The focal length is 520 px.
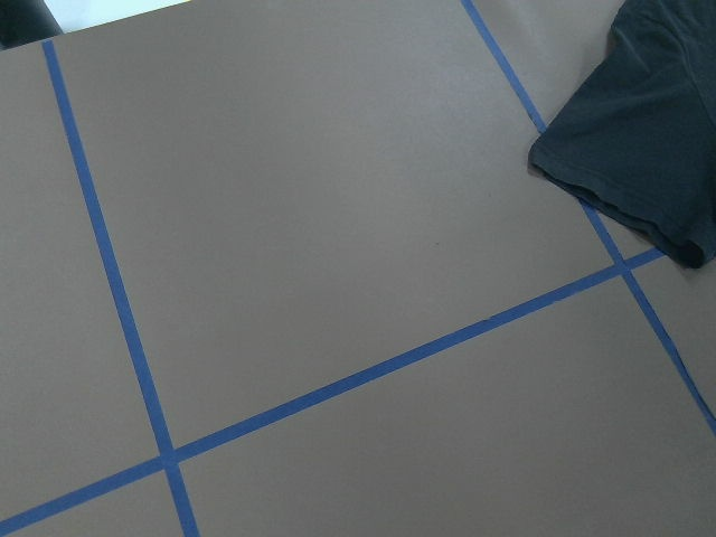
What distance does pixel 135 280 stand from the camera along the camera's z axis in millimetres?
423

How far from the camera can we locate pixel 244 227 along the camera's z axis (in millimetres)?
444

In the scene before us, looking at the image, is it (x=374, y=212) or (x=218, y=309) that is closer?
(x=218, y=309)

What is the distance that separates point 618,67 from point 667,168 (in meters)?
0.12

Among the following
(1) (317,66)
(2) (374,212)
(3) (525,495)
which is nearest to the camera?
(3) (525,495)

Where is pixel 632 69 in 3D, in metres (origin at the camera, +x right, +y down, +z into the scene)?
(0.275, -0.202, 0.520)

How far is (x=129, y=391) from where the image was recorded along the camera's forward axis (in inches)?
15.61

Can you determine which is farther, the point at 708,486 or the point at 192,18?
the point at 192,18

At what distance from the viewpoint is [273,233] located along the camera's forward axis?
444 mm

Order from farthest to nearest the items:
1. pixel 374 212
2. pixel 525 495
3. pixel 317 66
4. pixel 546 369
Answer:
pixel 317 66
pixel 374 212
pixel 546 369
pixel 525 495

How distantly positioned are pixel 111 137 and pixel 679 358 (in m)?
0.53

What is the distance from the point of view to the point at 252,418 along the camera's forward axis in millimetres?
397

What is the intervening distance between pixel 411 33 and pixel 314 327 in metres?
0.31

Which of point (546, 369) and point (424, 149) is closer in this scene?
point (546, 369)

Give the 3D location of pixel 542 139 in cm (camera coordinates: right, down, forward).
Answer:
(17.1, -12.4, 48.7)

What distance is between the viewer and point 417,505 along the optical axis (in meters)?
0.39

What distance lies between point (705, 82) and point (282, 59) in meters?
0.43

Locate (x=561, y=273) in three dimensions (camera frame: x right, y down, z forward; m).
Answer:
(0.175, 0.002, 0.451)

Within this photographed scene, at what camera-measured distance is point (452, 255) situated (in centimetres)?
44.9

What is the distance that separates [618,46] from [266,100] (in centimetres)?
35.9

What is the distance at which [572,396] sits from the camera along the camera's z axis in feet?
1.37

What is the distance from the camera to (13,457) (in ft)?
1.24

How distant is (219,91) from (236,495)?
13.73 inches
